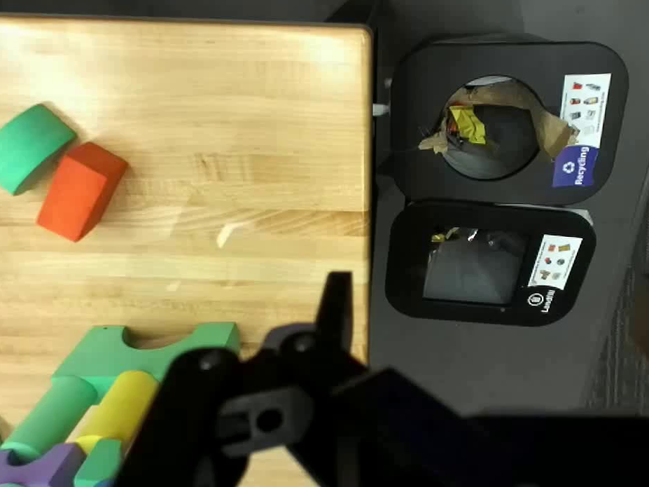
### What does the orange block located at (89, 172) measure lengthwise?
Roughly 8.1 centimetres

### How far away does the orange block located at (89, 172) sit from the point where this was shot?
Roughly 41.1 centimetres

